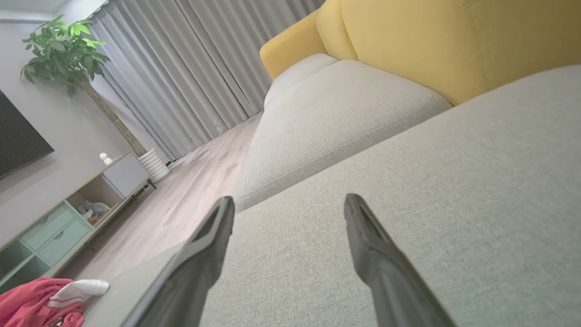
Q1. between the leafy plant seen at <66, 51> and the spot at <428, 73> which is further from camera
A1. That's the leafy plant seen at <66, 51>.

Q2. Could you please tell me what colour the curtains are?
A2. Grey

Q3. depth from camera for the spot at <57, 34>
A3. Close to 2.70m.

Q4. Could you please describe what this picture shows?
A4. A tilted view of a living room shows two dark gripper fingers over a light grey and yellow sofa, with a tall plant, curtains and a low cabinet in the background.

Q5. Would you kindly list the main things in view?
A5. Sofa, curtains, plant, low cabinet, dark wall-mounted screen, red and white fabric, gripper fingers

